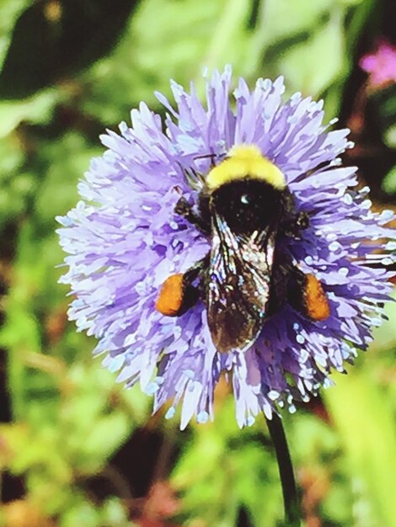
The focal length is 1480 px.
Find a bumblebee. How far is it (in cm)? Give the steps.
Position in the image: (243, 252)
Endpoints: (240, 350), (248, 145)
Size in the image = sqrt((248 - 240)^2 + (350 - 145)^2) = 205 px
True size: about 1.6 cm
Depth = focal length * true size / size in the image = 1480 * 1.6 / 205 = 11.6 cm
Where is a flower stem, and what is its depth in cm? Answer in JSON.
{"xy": [285, 472], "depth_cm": 11.8}
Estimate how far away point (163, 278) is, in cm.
11.7
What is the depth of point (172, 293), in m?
0.114
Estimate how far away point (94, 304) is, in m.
0.120
